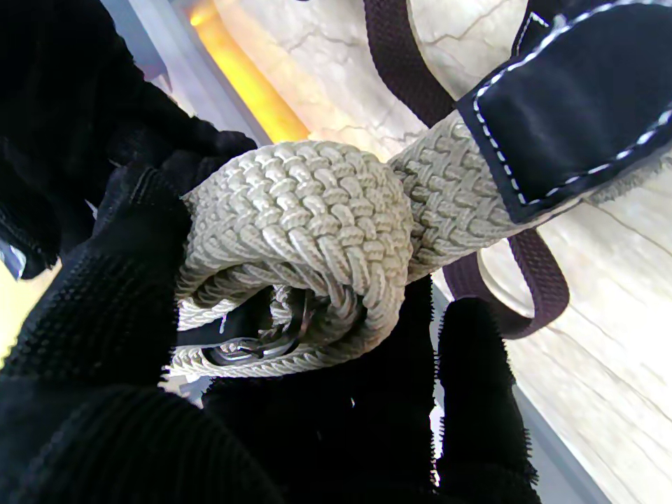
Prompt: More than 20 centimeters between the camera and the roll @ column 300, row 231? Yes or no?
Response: no

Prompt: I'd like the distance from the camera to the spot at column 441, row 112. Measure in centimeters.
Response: Close to 23.5 centimeters.

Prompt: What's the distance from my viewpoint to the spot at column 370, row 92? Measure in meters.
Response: The camera is 0.363 meters from the spot at column 370, row 92.

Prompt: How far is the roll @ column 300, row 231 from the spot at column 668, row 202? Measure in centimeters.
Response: About 16.9 centimeters.

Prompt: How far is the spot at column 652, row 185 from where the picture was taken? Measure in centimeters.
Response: Maybe 17.4 centimeters.

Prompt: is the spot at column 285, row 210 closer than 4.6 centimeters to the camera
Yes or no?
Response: no

